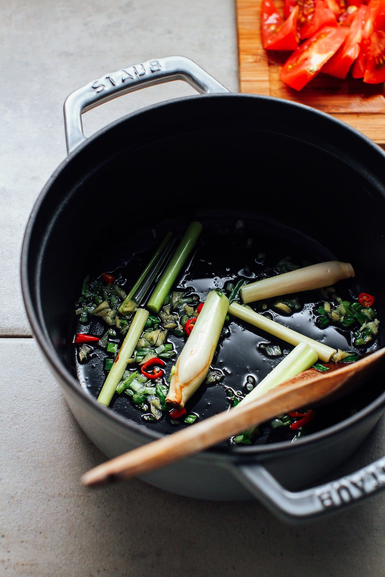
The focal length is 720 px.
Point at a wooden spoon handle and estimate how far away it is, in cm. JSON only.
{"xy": [213, 429], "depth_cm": 36.9}
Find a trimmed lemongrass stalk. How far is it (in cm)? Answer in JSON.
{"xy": [198, 350], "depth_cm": 48.9}
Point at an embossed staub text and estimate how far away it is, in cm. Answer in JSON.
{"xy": [126, 76], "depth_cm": 48.4}
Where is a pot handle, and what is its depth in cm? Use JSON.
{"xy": [131, 85], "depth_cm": 48.7}
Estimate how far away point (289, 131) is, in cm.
51.6
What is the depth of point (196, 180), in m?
0.568
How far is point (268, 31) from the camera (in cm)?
61.4
